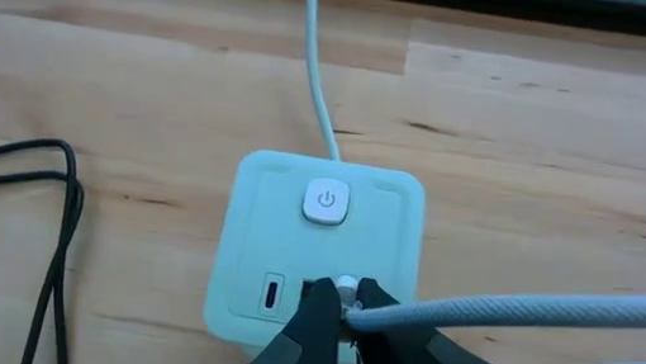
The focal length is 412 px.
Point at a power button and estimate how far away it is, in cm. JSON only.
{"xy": [325, 202], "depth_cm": 13.7}
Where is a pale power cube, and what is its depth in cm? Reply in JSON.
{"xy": [272, 202], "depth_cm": 13.9}
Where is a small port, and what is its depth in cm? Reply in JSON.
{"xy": [269, 294], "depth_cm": 13.2}
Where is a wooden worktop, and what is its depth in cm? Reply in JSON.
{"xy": [562, 140], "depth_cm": 23.5}
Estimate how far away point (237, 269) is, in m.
0.13
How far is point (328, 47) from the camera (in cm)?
25.5
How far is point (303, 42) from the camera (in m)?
0.26
